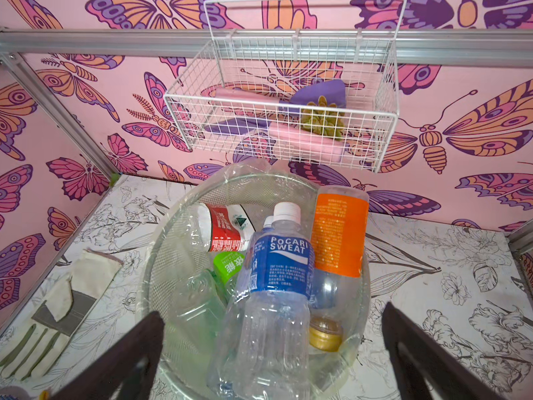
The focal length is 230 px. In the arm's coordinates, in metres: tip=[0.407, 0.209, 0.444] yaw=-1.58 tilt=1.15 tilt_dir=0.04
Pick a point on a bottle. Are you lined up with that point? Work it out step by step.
Bottle: at (274, 288)
Spot straight below the gripper: (286, 355)
Error right in the picture ≈ -0.008 m
Error up in the picture ≈ 0.044 m
Picture right, in the arm's axes = (cos(yaw), sin(yaw)) = (cos(-1.58), sin(-1.58)) = (-0.009, -1.000)
Picture up, in the arm's axes = (-sin(yaw), cos(yaw)) = (1.000, -0.009)
Move = error right · picture right + error up · picture up = -0.008 · (-0.009, -1.000) + 0.044 · (1.000, -0.009) = (0.044, 0.008) m
New position = tip + move = (0.407, 0.209) + (0.044, 0.008) = (0.451, 0.217) m
Length of the move = √(0.044² + 0.008²) = 0.045 m
Lined up (within 0.02 m)? 0.045 ≥ 0.02, so no
